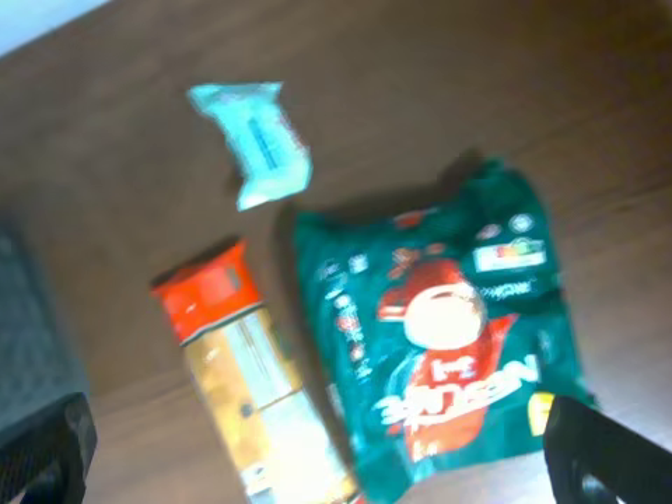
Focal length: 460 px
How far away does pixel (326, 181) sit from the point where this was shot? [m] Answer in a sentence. Pixel (326, 181) sits 0.429 m from the camera.
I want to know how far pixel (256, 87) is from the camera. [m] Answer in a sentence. Pixel (256, 87) appears at a camera distance of 0.425 m.
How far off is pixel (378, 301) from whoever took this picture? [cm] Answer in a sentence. The estimated depth of pixel (378, 301) from the camera is 34.0 cm.
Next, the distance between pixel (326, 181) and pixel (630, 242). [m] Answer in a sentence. The distance separating pixel (326, 181) and pixel (630, 242) is roughly 0.270 m.
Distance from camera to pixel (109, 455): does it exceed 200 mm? Yes.
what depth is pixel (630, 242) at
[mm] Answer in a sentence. The camera sees pixel (630, 242) at a depth of 395 mm.
